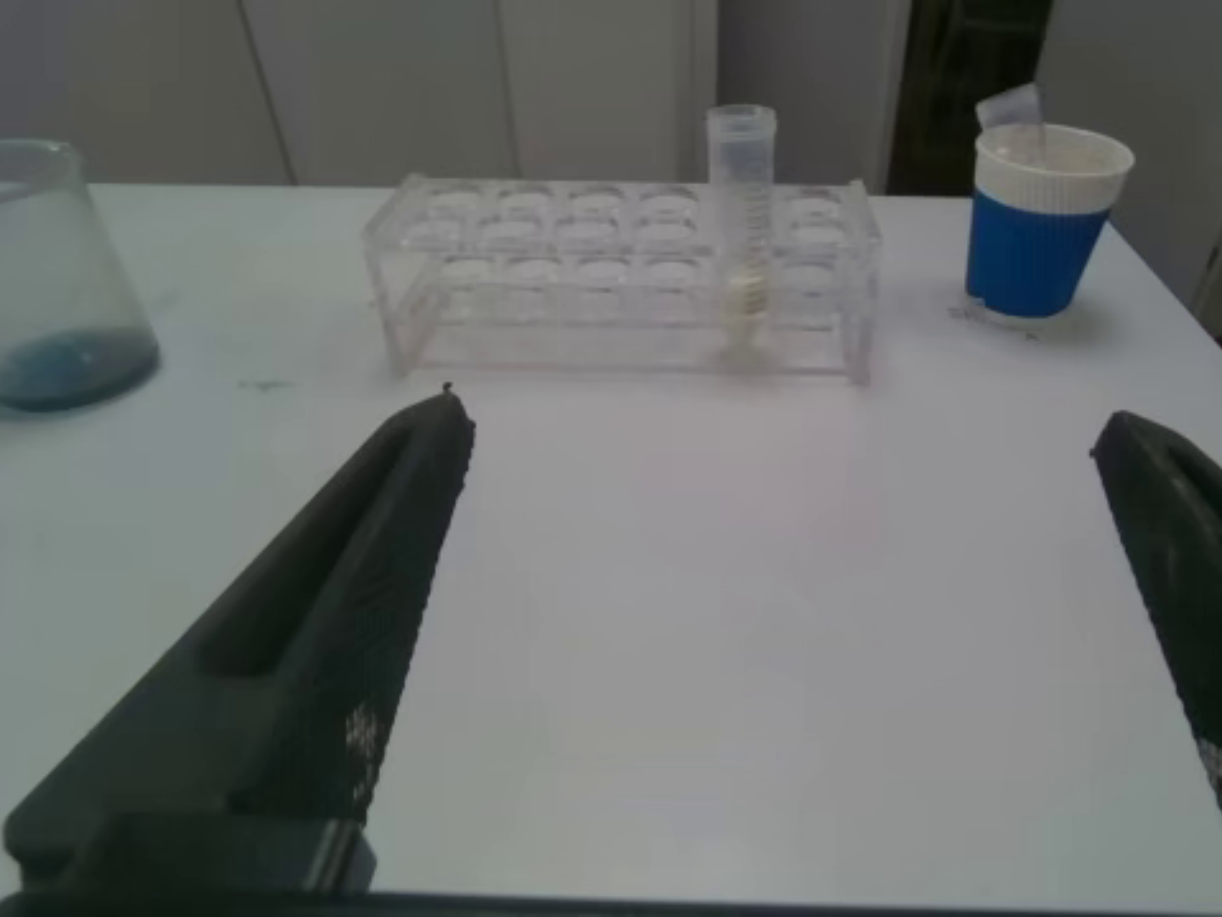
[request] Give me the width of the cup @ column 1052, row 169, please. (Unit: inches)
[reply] 2.5 inches
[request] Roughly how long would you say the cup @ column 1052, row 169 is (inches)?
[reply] 4.0 inches
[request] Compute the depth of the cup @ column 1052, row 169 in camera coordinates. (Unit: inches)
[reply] 17.1 inches
